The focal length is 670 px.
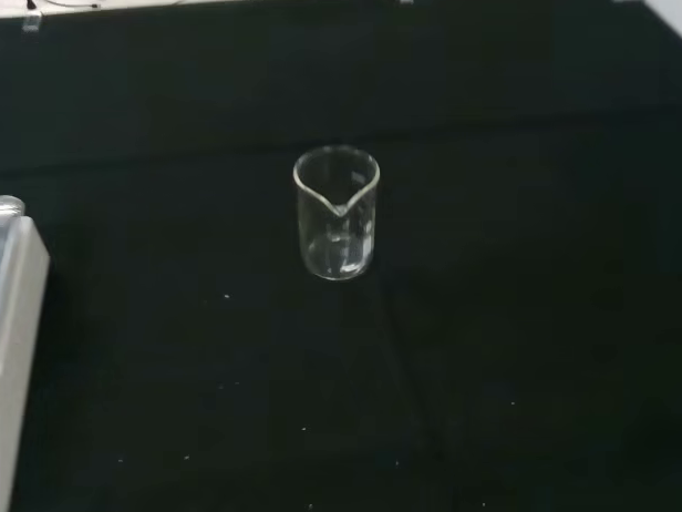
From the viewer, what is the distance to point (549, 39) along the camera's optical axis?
87.9 centimetres

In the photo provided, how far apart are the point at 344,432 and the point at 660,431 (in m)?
0.228

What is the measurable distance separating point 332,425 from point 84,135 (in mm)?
427

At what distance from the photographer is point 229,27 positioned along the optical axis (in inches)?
34.69

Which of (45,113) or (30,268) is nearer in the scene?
(30,268)

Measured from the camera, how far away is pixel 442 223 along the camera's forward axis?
2.096 ft

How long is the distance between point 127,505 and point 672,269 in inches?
19.06

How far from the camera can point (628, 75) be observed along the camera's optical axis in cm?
82.3

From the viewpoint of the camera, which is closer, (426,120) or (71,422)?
(71,422)

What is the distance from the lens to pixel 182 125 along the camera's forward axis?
0.733m

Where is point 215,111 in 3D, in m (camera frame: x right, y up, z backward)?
(-0.139, 0.161, -0.753)

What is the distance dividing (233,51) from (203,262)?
355 mm

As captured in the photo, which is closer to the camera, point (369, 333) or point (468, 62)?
point (369, 333)

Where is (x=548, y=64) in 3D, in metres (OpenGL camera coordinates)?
(0.255, 0.235, -0.836)

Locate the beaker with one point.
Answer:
(337, 212)

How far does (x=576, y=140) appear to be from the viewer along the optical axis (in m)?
0.733

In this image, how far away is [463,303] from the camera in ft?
1.877

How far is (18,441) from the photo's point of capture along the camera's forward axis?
0.474 m
